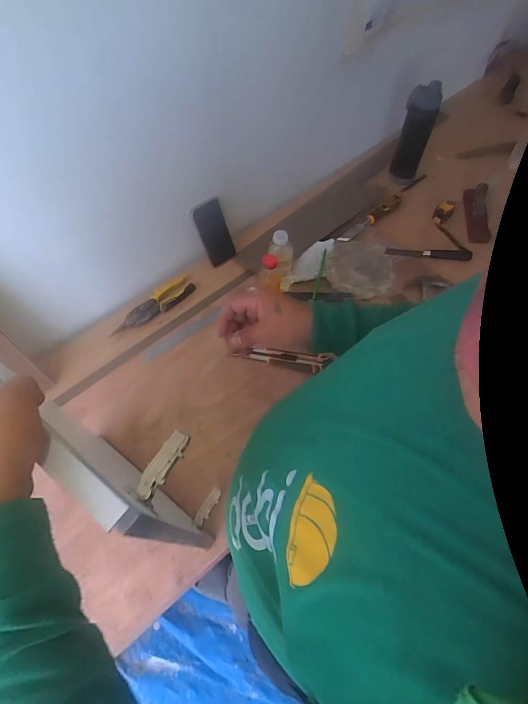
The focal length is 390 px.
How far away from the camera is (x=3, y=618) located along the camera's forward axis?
0.21 metres

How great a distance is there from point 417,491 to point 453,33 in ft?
5.12

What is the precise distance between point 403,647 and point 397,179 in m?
1.27

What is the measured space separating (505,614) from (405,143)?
1.19 metres

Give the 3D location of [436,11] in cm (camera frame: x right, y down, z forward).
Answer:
(48.0, -94.7, 109.8)

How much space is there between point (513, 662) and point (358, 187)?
1215 mm

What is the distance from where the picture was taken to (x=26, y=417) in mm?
279

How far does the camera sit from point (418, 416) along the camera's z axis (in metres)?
0.22

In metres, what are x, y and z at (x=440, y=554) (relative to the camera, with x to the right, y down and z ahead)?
(0.074, 0.085, 0.165)

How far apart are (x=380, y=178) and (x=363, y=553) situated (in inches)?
47.64

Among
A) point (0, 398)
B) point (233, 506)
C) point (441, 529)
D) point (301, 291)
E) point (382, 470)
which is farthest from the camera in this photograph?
point (301, 291)

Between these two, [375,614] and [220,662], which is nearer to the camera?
[375,614]

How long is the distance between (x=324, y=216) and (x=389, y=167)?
24.9cm

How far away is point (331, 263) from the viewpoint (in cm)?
102.2

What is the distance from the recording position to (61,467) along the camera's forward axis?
282 millimetres

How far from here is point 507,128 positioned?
127.6cm

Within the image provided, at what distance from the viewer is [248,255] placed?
1.07m

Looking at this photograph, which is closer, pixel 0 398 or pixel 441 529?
pixel 441 529

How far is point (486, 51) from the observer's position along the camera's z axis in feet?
4.53

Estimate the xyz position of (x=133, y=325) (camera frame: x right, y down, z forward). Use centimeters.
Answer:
(-32.0, -6.6, 97.1)

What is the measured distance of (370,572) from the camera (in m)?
0.18

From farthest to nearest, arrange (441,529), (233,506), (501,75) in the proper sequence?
(501,75) > (233,506) > (441,529)

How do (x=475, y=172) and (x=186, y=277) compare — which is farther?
(x=475, y=172)
